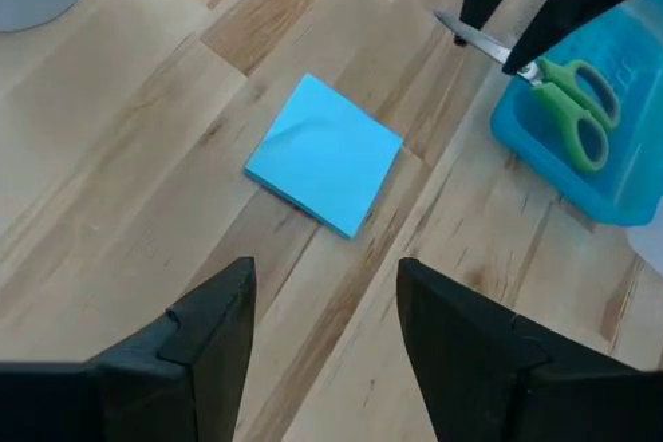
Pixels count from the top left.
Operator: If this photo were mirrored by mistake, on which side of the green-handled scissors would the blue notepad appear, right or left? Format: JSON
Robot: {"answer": "right"}
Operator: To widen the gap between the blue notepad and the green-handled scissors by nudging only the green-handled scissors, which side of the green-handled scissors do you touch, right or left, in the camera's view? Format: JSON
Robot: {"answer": "left"}
